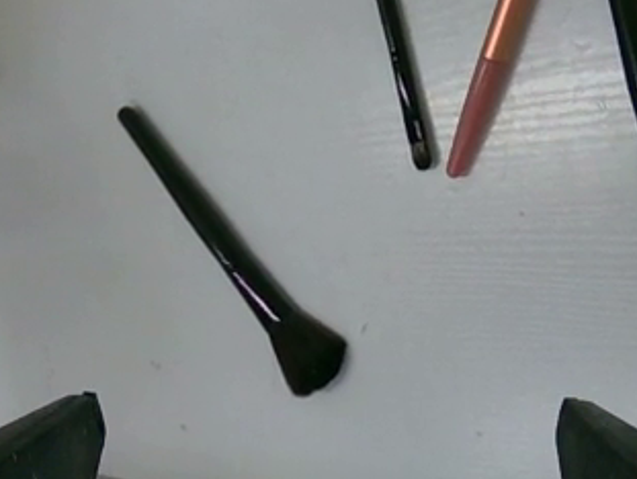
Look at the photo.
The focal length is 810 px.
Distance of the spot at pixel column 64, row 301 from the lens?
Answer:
53.6 centimetres.
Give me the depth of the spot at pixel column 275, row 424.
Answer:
The depth is 43.1 centimetres.
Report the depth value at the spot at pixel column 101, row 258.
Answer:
Roughly 50.0 centimetres from the viewpoint.
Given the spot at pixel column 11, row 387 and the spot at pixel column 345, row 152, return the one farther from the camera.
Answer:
I think the spot at pixel column 11, row 387.
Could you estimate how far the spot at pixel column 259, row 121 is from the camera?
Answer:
Depth: 39.9 centimetres.
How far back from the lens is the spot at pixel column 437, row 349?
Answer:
It's about 35.6 centimetres away.
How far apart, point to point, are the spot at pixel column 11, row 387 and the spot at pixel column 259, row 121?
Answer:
33.3 centimetres
